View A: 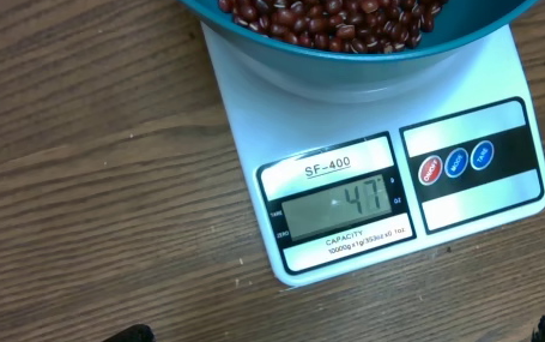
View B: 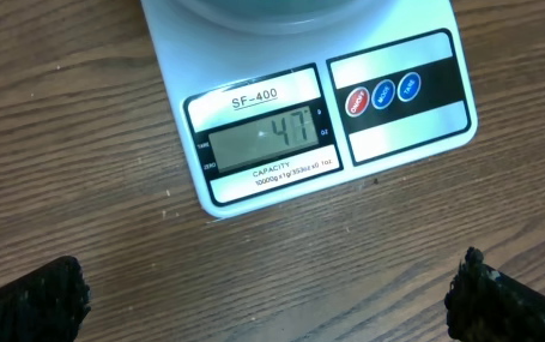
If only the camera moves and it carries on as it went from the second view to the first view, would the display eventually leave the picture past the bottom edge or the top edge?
The bottom edge

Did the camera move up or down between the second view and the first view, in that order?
Up

